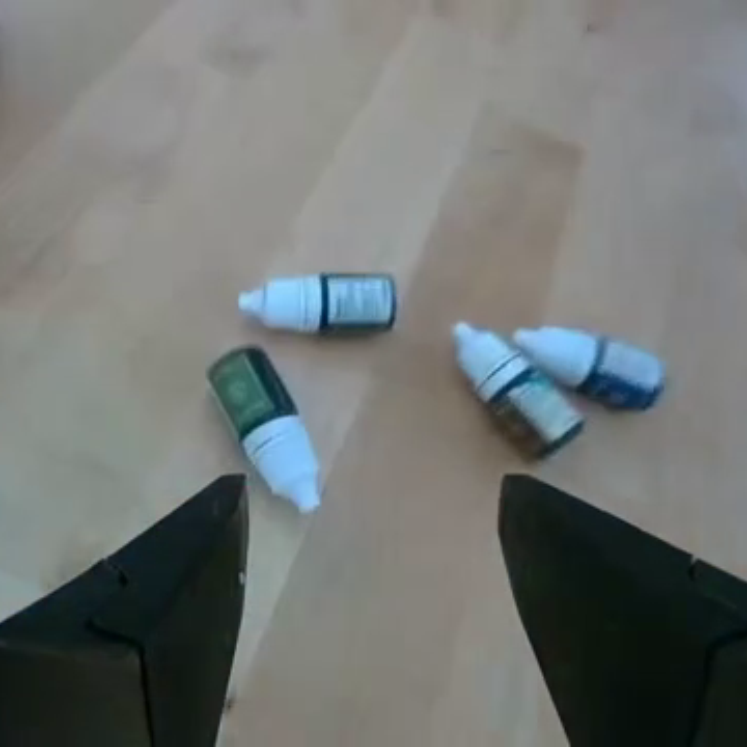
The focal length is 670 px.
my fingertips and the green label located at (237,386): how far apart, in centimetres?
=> 8.5 cm
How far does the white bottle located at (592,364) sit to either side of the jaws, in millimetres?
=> 79 mm right
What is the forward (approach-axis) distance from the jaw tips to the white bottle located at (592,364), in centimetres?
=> 10.6 cm
